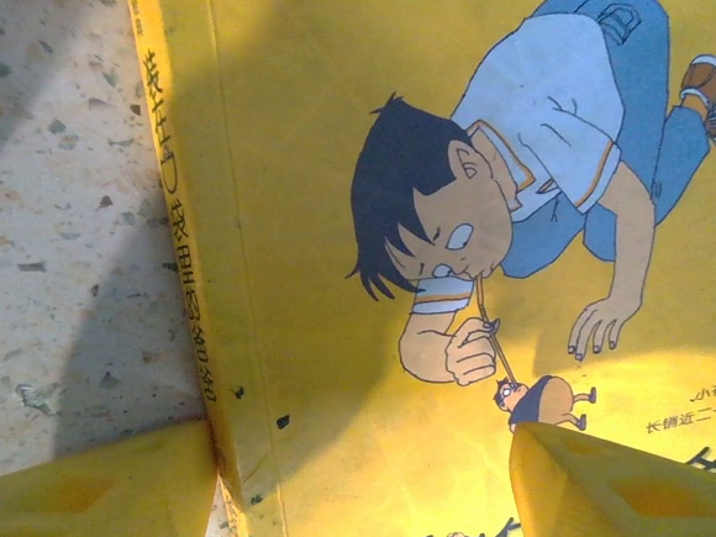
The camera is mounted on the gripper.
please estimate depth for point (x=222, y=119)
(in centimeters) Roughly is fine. ~7 cm.
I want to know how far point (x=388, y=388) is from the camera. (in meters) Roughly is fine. ~0.09 m.
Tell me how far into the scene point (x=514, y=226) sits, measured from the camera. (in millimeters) ~98 mm.
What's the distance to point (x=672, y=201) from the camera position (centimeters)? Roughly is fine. ~11 cm.
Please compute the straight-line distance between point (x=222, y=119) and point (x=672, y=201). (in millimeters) ~104 mm.
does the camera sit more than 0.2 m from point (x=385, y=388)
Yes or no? No.
